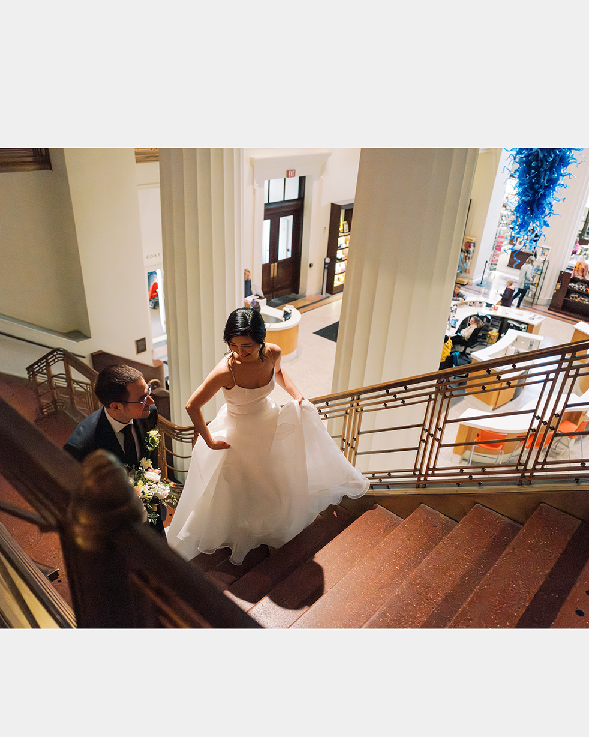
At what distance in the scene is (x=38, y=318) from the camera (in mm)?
9204

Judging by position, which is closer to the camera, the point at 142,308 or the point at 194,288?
the point at 194,288

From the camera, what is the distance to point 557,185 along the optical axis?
462 centimetres

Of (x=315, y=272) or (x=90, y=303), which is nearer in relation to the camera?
(x=90, y=303)

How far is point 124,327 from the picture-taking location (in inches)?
391

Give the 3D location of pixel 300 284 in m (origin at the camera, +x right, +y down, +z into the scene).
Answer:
(0.19, -2.50, 16.48)

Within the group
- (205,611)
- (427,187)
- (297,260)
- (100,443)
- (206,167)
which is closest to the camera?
(205,611)

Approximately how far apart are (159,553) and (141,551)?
0.10 ft

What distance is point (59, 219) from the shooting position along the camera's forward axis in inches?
346

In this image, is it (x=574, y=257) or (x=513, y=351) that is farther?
(x=574, y=257)

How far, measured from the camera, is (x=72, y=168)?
8264 millimetres

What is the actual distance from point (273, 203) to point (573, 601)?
13.5 meters

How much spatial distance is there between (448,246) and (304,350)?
29.1 ft

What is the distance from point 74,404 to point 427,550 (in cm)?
751

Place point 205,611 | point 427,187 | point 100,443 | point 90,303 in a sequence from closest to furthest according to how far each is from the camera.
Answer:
point 205,611
point 100,443
point 427,187
point 90,303

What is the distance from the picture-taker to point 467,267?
709 inches

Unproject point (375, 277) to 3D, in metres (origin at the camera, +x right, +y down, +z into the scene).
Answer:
(0.64, -0.72, 4.35)

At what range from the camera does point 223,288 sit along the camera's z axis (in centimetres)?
574

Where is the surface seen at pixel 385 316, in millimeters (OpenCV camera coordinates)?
(736, -416, 4413)

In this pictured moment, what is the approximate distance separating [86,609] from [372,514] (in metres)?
3.16

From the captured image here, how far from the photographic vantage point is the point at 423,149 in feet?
12.4

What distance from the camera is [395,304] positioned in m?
4.31

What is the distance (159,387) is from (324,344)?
13.9 ft
